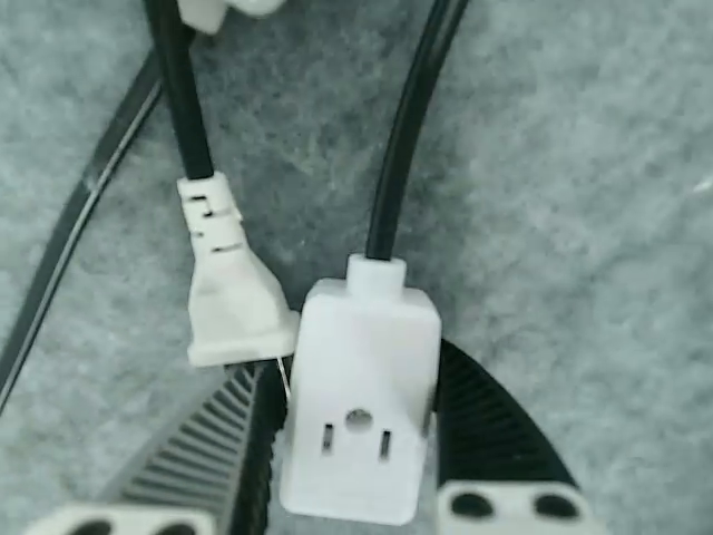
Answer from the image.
If I'm looking through this camera, how far away is the white socket seen at 357,412, in centimeters? Just the number. 11.3
How much distance separates the camera from point 225,336, in centimeters? Just the number. 11.5
Of the two, point 418,244 and point 608,437, which is closest to the camera? point 418,244
Tell me the distance from the camera to point 623,162. In centimeters, please. Just the number. 11.7
